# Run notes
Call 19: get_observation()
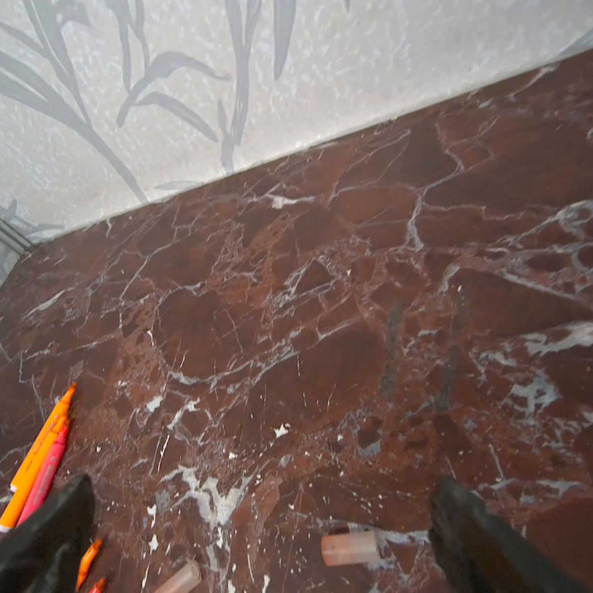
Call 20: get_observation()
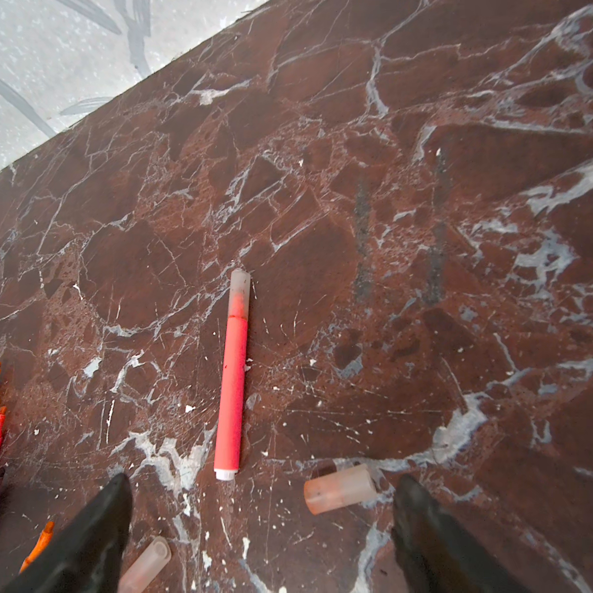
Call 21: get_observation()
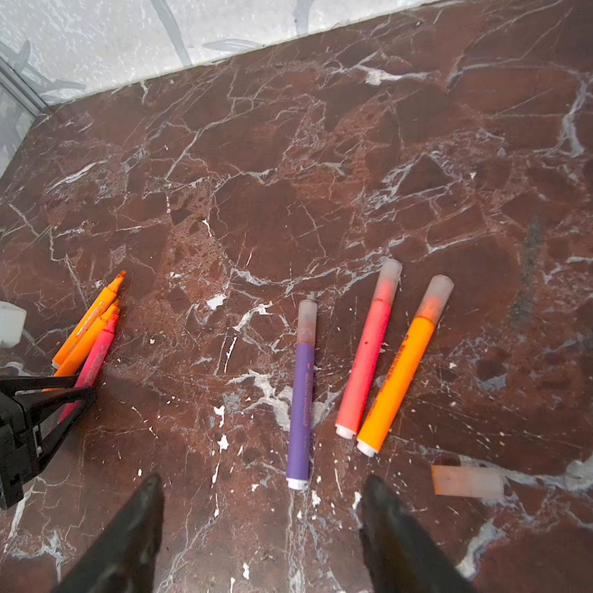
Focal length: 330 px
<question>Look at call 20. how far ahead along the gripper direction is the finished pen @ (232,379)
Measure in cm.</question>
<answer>11.6</answer>
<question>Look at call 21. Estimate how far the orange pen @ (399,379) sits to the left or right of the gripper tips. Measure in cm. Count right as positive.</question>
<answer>10.1</answer>
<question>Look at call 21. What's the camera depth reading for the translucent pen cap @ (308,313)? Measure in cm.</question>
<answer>27.9</answer>
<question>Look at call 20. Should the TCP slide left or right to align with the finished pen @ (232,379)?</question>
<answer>left</answer>
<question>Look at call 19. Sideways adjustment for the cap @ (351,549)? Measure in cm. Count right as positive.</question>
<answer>6.3</answer>
